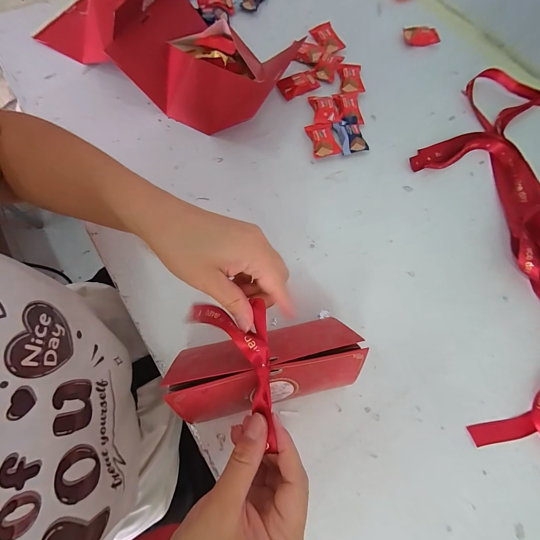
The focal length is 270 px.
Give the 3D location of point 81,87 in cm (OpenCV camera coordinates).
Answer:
(-27.1, -26.4, 38.4)

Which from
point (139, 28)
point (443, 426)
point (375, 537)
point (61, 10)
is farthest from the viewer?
point (61, 10)

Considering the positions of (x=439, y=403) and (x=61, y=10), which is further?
(x=61, y=10)

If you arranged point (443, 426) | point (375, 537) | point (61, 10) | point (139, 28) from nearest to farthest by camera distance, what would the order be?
point (375, 537) < point (443, 426) < point (139, 28) < point (61, 10)

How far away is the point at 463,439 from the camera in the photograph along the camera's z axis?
270 millimetres

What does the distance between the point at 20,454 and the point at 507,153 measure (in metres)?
0.577

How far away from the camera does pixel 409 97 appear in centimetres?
40.8

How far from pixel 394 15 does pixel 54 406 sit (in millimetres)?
676

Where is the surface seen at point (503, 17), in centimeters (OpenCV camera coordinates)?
(40.9, -44.2, 45.6)

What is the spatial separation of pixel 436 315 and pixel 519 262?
0.408ft

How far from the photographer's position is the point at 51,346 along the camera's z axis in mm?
200

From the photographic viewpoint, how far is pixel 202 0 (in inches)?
16.74

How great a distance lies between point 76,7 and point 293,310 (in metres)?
0.558

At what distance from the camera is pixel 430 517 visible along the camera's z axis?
25.1cm

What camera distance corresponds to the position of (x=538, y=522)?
253 millimetres

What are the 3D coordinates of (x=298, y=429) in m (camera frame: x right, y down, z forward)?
(0.029, 0.157, 0.266)

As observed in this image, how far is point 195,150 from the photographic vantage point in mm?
356

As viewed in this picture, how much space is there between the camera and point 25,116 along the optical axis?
22.8 centimetres

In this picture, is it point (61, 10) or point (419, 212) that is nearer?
point (419, 212)

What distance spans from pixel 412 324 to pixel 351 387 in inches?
3.96

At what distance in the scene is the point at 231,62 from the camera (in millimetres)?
359

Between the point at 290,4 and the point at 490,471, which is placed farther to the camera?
the point at 290,4

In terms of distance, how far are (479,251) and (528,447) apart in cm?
21.2
